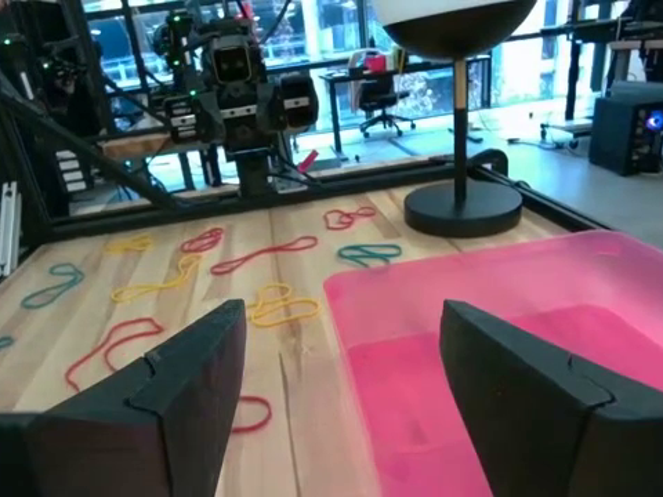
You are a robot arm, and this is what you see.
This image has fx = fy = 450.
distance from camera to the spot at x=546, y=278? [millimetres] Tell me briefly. The spot at x=546, y=278 sits 402mm from the camera.
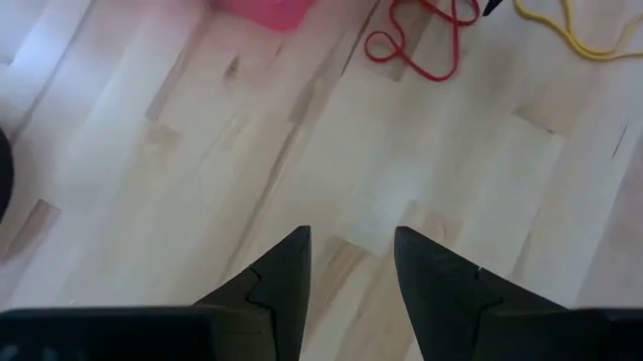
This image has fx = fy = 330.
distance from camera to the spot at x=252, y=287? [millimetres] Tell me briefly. The spot at x=252, y=287 sits 65mm from the camera.
